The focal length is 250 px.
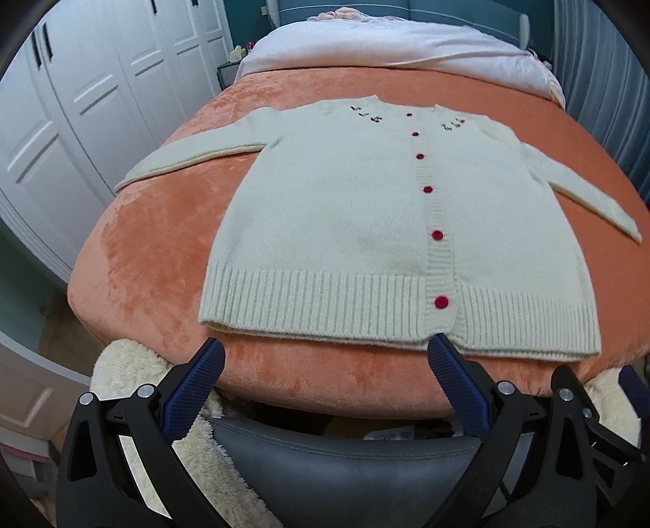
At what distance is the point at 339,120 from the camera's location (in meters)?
0.410

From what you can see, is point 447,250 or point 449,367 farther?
point 447,250

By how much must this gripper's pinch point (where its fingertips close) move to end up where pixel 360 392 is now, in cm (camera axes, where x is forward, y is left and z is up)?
(5.6, -3.0, -7.1)

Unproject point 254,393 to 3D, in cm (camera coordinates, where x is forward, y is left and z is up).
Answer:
(20.1, 6.5, -11.8)

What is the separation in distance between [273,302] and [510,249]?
0.854 feet

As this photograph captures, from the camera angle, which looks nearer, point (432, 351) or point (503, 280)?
point (432, 351)

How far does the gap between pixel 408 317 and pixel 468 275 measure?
7.7 centimetres

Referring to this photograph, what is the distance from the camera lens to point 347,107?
449 millimetres

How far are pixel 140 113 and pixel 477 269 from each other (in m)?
1.425

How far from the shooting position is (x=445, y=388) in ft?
0.282

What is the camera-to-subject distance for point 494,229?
0.797ft

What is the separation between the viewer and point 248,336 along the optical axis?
0.211 meters

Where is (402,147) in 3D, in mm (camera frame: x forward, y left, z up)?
(345, -120, 183)

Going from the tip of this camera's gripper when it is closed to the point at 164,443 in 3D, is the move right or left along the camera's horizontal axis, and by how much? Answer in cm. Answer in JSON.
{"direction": "left", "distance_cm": 4.2}

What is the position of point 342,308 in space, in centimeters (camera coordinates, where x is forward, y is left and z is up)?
(20.8, -1.4, -3.7)

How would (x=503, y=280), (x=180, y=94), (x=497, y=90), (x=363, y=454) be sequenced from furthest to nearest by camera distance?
(x=180, y=94), (x=497, y=90), (x=503, y=280), (x=363, y=454)

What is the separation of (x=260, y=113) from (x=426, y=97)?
0.433 m

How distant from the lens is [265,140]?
1.242 ft

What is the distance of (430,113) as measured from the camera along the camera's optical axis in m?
0.430

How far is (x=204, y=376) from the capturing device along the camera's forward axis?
88 millimetres

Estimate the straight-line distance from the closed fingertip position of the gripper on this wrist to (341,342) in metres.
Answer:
0.076

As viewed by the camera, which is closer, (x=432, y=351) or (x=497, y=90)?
(x=432, y=351)

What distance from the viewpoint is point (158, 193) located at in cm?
34.7

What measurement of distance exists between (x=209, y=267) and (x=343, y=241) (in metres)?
0.135

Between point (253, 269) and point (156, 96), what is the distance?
136.8cm

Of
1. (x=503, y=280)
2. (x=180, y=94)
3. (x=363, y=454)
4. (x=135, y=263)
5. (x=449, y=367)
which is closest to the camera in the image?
(x=449, y=367)

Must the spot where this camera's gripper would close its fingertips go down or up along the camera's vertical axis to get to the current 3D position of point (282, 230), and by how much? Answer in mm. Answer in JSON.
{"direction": "up", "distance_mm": 71}
